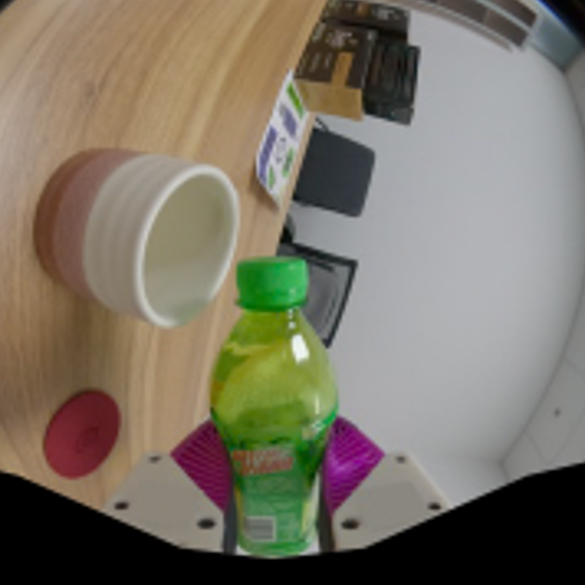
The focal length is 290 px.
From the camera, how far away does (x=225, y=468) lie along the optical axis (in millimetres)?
87

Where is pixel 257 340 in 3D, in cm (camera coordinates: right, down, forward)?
(-1.2, 1.7, 10.3)

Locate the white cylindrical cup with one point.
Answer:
[152, 228]

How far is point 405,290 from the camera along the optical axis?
1462 mm

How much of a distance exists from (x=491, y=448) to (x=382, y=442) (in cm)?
90.0

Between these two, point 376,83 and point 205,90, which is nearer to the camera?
point 205,90

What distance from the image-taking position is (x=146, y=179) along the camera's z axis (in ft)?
0.281

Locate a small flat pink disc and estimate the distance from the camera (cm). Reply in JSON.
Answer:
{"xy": [80, 432], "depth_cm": 15.1}

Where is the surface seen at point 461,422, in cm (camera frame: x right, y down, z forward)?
(111.5, 82.8, 147.6)

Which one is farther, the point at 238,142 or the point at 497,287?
the point at 497,287

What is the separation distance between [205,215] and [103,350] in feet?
0.411

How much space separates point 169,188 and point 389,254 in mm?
1486

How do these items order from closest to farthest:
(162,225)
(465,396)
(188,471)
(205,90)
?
(188,471) < (162,225) < (205,90) < (465,396)

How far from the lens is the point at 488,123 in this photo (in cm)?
114.9

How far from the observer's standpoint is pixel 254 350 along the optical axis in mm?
102

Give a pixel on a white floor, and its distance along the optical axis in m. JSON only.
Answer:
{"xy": [481, 228], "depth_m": 1.296}

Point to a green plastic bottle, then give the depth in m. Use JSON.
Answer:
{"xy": [277, 419], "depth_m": 0.095}

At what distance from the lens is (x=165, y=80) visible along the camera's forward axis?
0.447 ft

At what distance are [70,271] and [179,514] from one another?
103 millimetres

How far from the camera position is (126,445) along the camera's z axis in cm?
21.9

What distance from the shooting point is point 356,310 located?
60.74 inches
